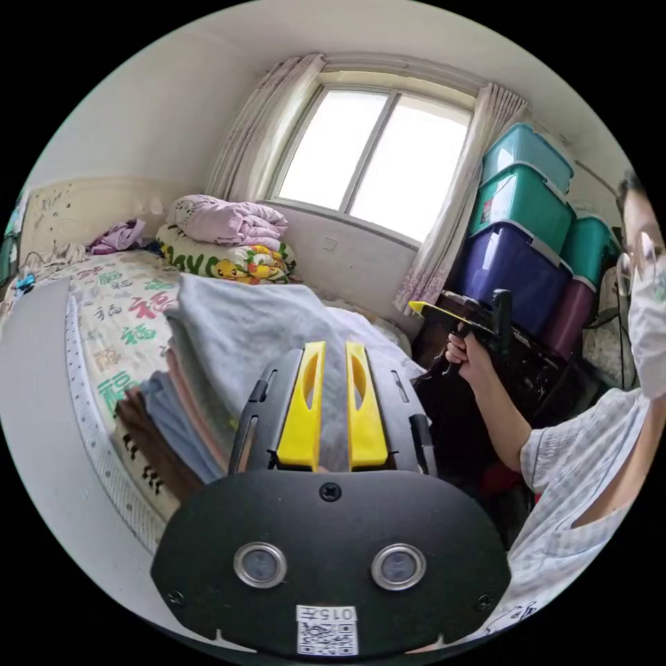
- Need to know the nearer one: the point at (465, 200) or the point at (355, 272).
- The point at (465, 200) is closer.
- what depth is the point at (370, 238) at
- Roughly 1.40 metres from the viewpoint.
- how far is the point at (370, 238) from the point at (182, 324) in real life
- 1.47 metres or so.
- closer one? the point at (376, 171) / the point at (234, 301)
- Should be the point at (234, 301).
